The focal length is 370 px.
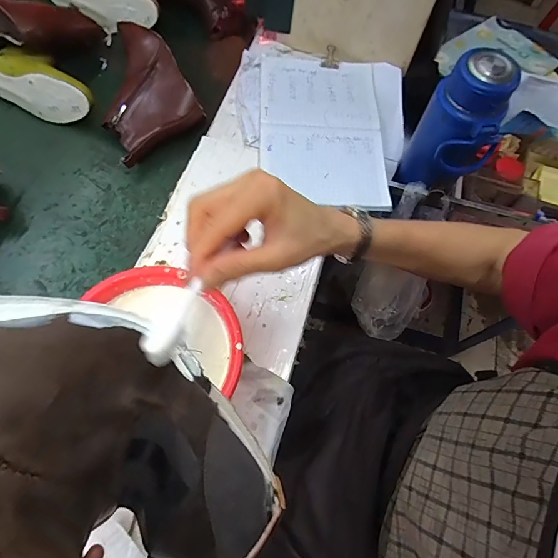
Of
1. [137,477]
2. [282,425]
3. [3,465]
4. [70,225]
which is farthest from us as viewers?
[70,225]

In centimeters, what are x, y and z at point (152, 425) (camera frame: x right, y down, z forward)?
(-8.6, 10.0, 25.5)

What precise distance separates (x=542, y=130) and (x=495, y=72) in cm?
23.5

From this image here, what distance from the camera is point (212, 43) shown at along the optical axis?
0.72m

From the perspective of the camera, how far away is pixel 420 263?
36.5cm

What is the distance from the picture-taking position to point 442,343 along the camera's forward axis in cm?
122.0

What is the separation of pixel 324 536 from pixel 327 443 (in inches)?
3.86

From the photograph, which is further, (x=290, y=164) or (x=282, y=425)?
(x=290, y=164)

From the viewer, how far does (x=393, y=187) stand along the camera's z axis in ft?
1.98

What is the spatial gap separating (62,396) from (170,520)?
0.370 ft

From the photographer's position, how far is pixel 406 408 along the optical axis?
428mm

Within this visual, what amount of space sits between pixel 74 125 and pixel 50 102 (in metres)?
0.04

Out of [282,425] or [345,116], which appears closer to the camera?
[282,425]

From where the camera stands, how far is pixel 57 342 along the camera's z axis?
20.6 centimetres

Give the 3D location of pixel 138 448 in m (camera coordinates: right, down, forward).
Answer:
(-0.099, 0.120, 0.266)

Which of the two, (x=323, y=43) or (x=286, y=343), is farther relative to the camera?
(x=323, y=43)

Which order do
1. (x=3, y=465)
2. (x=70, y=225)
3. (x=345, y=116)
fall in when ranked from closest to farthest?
(x=3, y=465) < (x=70, y=225) < (x=345, y=116)

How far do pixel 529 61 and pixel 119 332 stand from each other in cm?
111.0

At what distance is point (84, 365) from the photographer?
0.717ft

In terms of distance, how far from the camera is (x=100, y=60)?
0.70 meters

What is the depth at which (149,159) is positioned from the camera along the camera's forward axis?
61.2 cm

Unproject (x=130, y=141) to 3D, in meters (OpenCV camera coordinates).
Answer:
(-0.233, -0.216, 0.583)

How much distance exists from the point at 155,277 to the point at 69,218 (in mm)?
239
